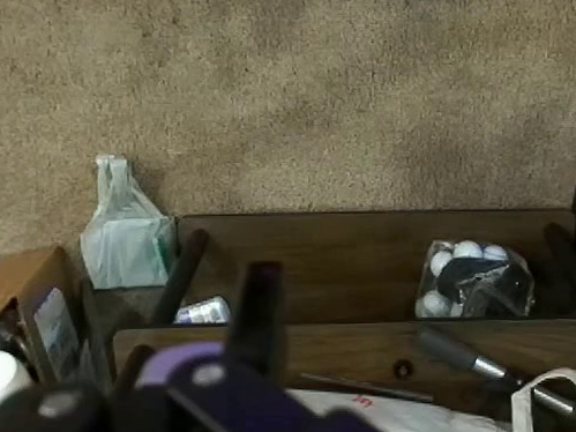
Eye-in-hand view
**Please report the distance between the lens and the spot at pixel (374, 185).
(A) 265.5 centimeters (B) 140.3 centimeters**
B

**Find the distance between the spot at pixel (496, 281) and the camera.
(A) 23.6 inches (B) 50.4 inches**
B

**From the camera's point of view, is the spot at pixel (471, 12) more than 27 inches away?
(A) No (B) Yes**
B

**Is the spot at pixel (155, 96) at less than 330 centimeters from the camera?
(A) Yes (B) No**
A

